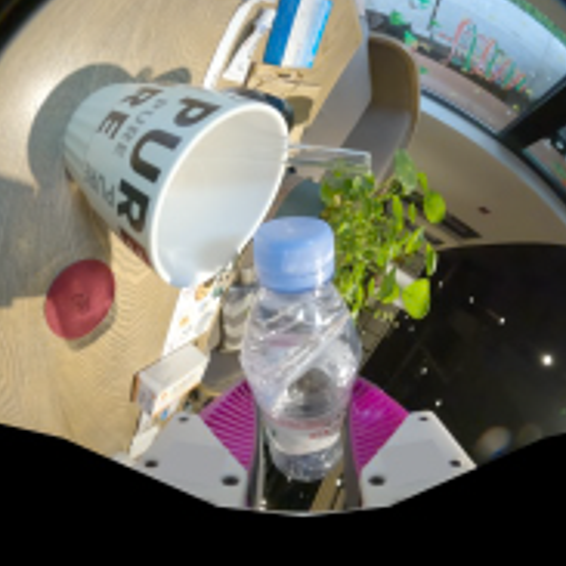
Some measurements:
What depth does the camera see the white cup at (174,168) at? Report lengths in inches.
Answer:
2.9
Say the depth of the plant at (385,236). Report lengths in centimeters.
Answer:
32.1
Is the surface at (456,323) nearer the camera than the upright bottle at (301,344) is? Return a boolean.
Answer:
false
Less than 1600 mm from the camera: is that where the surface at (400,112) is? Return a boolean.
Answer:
true
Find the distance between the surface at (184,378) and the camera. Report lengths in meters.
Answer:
0.424
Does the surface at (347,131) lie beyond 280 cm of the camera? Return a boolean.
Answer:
false
